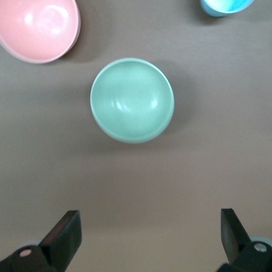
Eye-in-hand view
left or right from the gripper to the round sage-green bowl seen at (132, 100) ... Left.
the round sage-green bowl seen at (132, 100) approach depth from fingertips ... 0.268 m.
